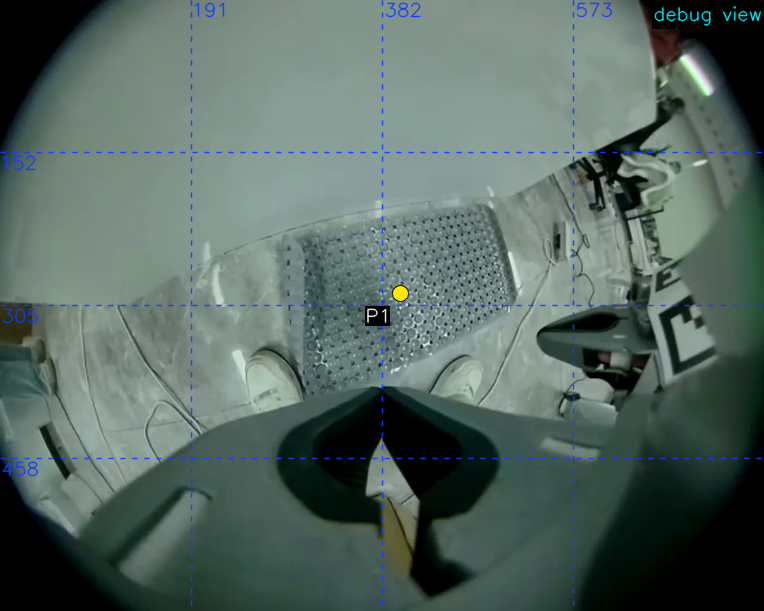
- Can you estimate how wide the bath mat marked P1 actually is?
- Maybe 38.8 centimeters.
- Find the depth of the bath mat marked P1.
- That's 43.0 centimeters.
